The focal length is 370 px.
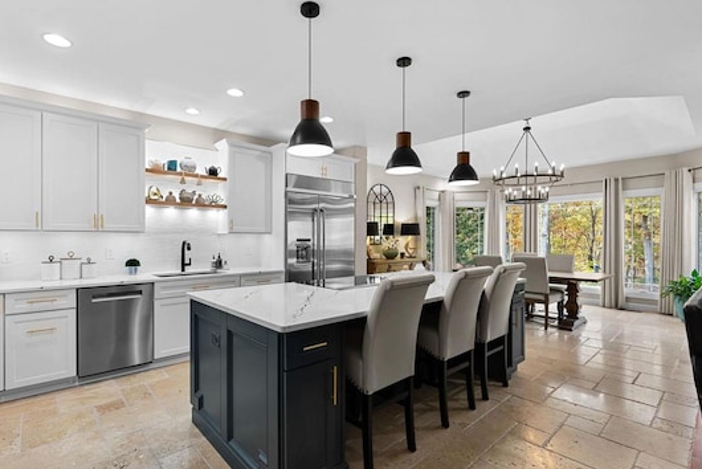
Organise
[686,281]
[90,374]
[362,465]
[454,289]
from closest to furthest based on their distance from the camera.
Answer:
1. [362,465]
2. [454,289]
3. [90,374]
4. [686,281]

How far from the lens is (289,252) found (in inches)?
181

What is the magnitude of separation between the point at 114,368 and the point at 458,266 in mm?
5757

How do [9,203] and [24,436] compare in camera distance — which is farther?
[9,203]

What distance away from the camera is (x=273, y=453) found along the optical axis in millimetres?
1675

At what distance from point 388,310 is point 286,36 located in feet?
6.54

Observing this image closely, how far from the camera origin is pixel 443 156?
7.65m

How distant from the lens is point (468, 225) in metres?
8.76

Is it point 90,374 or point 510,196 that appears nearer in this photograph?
point 90,374

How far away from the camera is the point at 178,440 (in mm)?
2260

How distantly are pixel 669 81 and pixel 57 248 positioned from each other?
5889 millimetres

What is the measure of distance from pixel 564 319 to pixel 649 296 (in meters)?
2.64

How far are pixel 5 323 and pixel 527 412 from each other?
4072 mm

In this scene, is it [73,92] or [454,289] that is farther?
[73,92]

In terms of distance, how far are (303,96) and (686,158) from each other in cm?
649

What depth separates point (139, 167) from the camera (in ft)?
12.1

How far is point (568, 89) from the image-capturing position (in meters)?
3.59

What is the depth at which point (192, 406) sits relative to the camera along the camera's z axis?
2505mm

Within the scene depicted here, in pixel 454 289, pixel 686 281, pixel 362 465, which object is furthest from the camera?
pixel 686 281

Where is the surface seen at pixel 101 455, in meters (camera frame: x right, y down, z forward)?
(-1.52, 1.34, 2.07)

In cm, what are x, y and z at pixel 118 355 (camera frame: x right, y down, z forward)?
(-217, 113, 322)

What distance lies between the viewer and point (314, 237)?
4.80m

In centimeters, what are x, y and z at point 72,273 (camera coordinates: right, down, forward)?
(-268, 38, 331)
